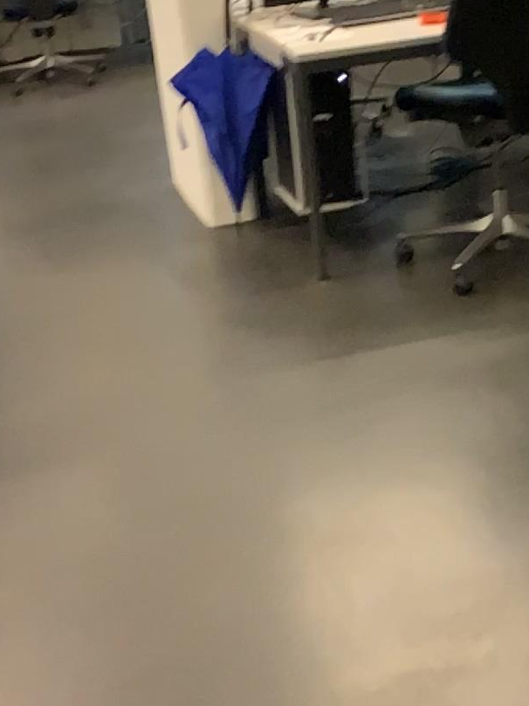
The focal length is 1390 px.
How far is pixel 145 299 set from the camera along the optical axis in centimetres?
436

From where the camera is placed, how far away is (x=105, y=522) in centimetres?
311

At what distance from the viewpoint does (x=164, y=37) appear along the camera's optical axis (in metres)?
4.95

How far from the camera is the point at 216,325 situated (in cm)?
410

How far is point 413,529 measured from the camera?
9.58ft

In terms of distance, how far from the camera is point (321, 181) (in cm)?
451

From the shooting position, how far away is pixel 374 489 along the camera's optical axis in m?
3.09

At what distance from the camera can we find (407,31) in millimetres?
4337

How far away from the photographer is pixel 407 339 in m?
3.85

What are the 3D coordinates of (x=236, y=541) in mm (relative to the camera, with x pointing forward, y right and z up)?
(2956, -56, -395)

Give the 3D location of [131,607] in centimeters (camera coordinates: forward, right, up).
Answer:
(278, -26, -49)
